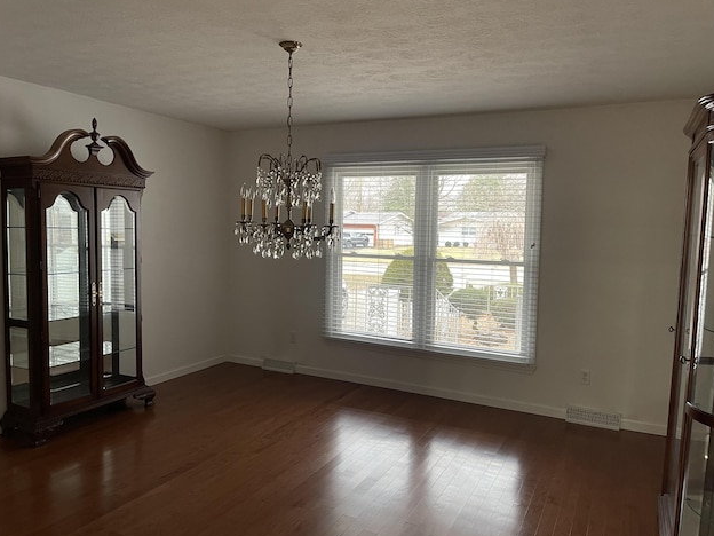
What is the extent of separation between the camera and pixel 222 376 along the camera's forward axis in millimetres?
5480

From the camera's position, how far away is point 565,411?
445 centimetres

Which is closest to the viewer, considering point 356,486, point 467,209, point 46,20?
point 46,20

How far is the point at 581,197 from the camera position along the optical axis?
4.31 m

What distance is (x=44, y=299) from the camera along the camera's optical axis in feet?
12.2

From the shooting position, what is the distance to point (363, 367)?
5.30m

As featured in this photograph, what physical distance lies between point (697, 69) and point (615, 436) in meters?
2.62

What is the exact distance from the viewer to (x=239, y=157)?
5816 mm

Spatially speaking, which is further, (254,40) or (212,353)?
(212,353)

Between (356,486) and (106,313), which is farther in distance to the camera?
(106,313)

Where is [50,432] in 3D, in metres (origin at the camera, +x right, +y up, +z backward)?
(-2.15, -1.16, -3.79)

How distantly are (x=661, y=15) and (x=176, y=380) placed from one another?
481 cm

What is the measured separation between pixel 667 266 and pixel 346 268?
9.03 ft

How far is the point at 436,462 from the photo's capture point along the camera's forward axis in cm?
359

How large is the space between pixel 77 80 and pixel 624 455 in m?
4.66

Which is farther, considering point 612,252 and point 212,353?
point 212,353

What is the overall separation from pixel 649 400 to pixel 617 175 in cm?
175

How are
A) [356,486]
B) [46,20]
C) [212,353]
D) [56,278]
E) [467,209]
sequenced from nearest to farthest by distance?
[46,20]
[356,486]
[56,278]
[467,209]
[212,353]

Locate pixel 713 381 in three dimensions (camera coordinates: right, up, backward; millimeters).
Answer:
(1498, -479, -2281)

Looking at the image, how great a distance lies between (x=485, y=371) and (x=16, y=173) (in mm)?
3926

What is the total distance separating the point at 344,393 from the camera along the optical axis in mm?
4992

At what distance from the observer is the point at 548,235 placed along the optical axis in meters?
4.43

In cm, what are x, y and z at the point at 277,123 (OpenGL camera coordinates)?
(-79, 143, -534)
